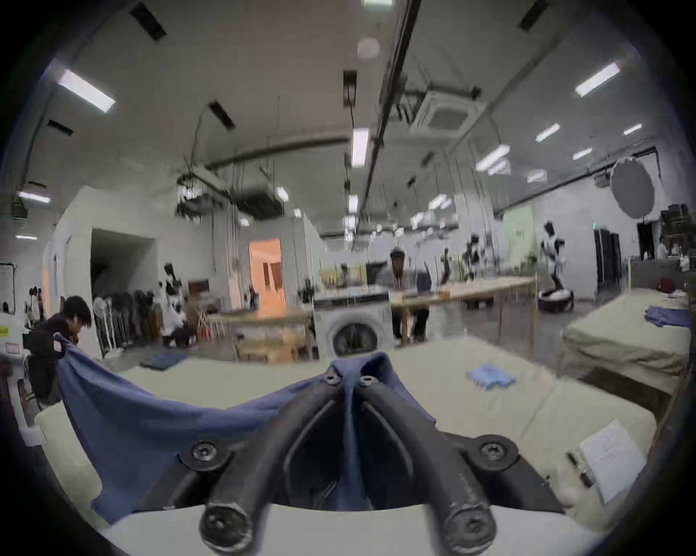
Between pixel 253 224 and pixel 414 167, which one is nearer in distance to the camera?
pixel 253 224

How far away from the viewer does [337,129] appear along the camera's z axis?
201.75 inches

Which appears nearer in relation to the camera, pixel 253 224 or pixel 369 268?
pixel 253 224

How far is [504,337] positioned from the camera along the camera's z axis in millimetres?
2142

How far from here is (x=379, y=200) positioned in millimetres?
9225

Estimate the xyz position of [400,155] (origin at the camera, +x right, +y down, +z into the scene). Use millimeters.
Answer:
(2033, -4726, 6875)

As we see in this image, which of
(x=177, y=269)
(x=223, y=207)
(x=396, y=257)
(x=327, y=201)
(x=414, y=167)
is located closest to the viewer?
(x=396, y=257)

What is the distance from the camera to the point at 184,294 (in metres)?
4.383

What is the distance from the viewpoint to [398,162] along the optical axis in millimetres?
7408

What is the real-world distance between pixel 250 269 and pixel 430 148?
25.538 ft

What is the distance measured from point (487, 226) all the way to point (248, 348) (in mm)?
7262

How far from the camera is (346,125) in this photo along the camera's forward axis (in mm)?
5000

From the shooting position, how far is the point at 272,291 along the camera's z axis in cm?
662.0

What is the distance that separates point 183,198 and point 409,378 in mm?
6699

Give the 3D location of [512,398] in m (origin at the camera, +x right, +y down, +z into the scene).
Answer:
(0.514, 0.375, 0.432)

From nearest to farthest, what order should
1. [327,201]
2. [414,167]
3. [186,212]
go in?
[186,212]
[414,167]
[327,201]

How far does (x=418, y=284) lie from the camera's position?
211.2 centimetres

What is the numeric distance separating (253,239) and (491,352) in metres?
7.004

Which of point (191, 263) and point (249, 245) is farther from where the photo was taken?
point (249, 245)

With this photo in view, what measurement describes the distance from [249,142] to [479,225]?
777.4 cm

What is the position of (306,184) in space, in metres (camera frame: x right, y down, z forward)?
(-1.829, -4.188, 8.488)

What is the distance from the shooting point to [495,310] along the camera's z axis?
11.278 feet

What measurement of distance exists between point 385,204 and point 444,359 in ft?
30.689
